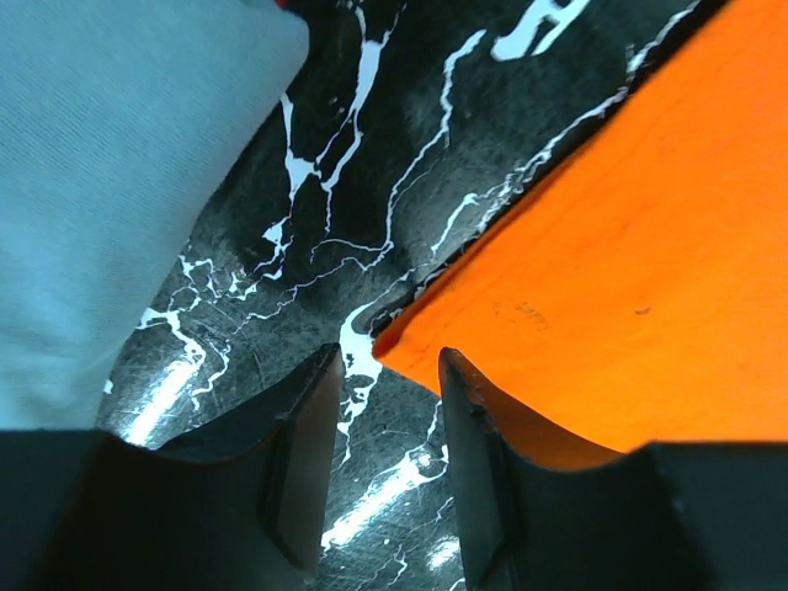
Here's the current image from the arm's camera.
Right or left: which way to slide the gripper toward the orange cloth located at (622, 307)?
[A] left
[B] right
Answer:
[B]
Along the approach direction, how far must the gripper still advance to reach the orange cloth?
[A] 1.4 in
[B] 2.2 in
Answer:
[A]
